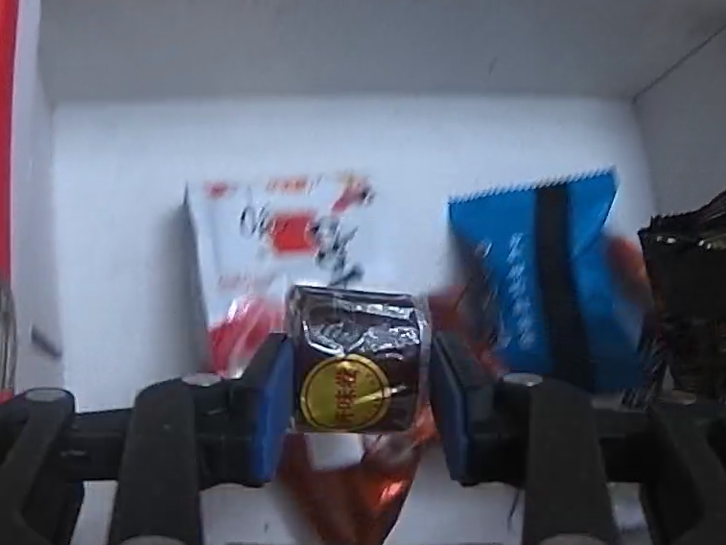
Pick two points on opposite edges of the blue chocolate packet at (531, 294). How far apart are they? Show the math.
Actual size ≈ 5.5 cm
Edges: (473, 306), (613, 279)
Size in pixels = √((613 − 473)² + (306 − 279)²) = 143 px
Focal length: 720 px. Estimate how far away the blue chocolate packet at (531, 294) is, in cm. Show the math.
Distance = focal length × actual size / size in pixels = 720 × 5.5 / 143 = 27.7 cm
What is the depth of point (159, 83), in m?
0.26
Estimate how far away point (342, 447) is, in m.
0.21
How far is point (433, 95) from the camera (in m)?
0.31
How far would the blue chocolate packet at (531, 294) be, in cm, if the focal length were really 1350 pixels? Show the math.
Distance = focal length × actual size / size in pixels = 1350 × 5.5 / 143 = 51.9 cm
